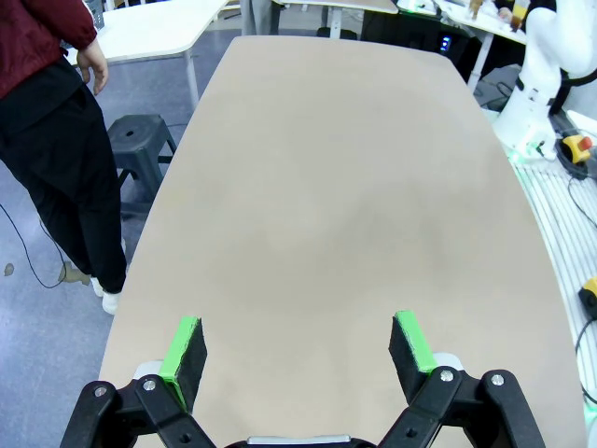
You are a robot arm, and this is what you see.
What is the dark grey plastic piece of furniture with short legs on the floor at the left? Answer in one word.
Stool
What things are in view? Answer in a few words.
Tables, a stool, a person, a robot arm, gripper fingers, cables
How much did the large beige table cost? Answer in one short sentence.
The photo can't tell me the table's price.
Is the spot at pixel (46, 217) further back in the scene than the spot at pixel (524, 156)?
Yes.
How much distance separates the camera from the spot at pixel (94, 358), in metres?
1.118
Depth estimate for the bare tabletop at (345, 187), please. I need it in metres.
0.483
